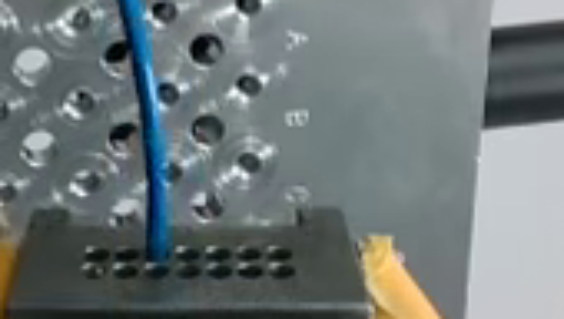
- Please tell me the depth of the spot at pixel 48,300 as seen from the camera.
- 10.9 cm.
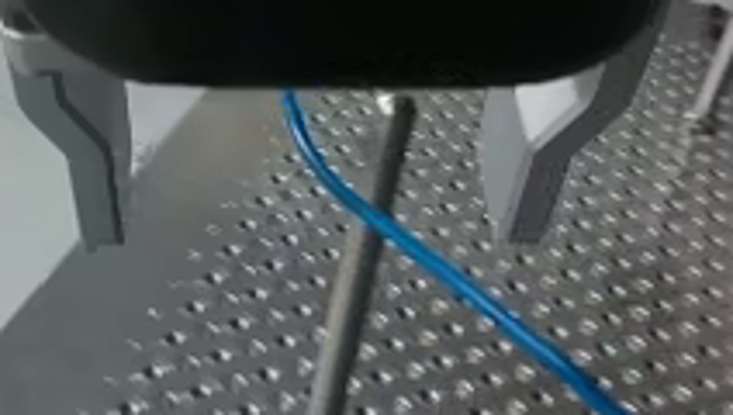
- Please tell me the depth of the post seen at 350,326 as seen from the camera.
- 33.2 cm.
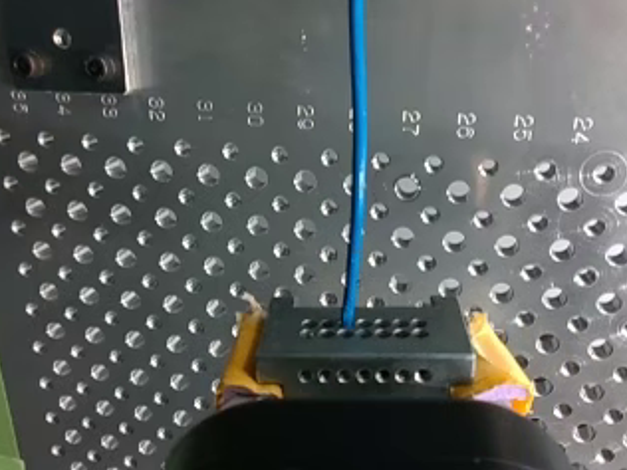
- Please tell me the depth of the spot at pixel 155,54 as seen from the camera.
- 23.4 cm.
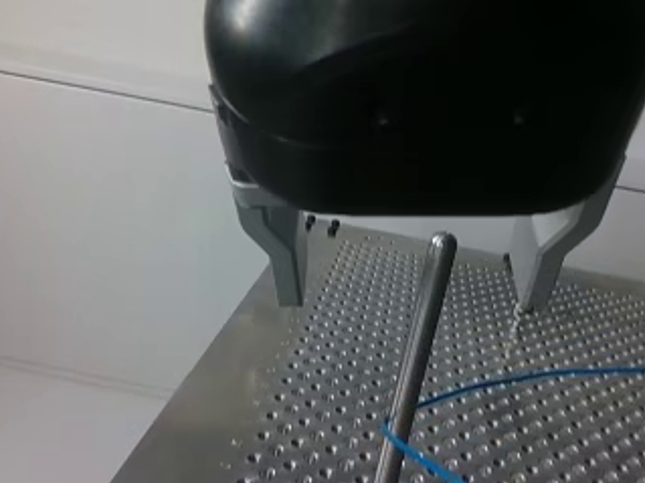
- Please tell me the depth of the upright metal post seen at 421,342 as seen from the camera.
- 26.0 cm.
